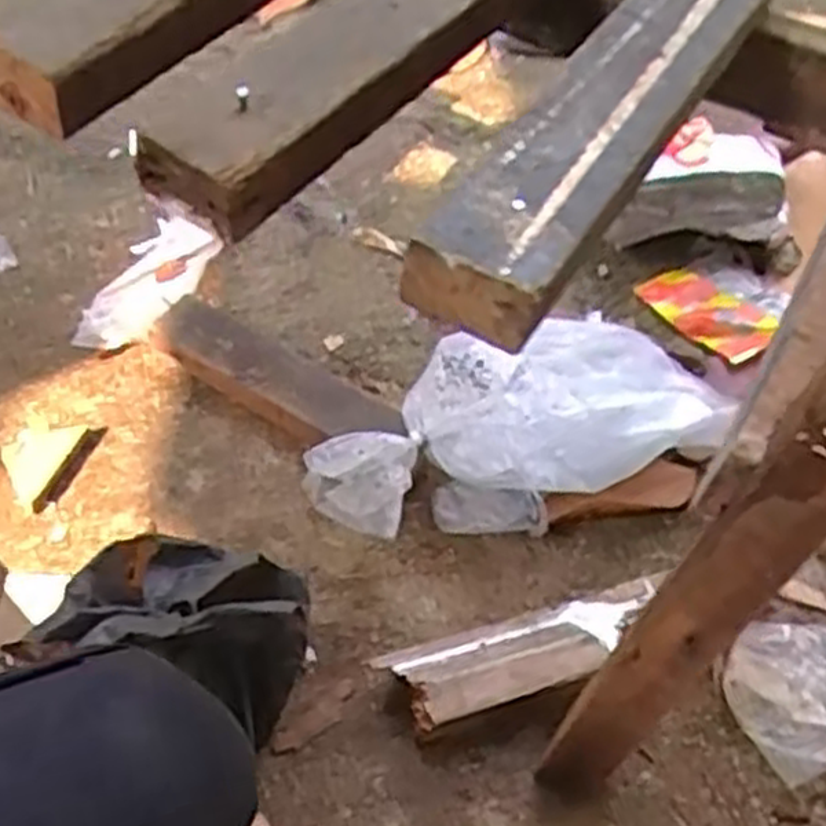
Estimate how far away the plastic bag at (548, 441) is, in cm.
83.0
